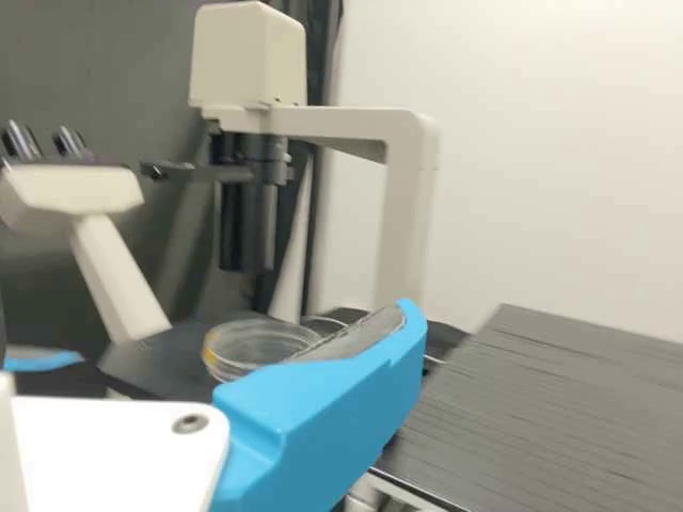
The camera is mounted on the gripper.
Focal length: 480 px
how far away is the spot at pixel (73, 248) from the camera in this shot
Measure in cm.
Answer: Roughly 45.0 cm
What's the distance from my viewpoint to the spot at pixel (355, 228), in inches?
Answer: Roughly 49.8 in
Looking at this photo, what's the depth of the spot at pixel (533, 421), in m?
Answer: Roughly 0.387 m
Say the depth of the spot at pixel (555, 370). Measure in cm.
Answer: Roughly 50.2 cm
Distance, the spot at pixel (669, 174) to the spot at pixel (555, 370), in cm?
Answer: Roughly 62.8 cm
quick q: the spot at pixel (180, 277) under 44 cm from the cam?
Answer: No
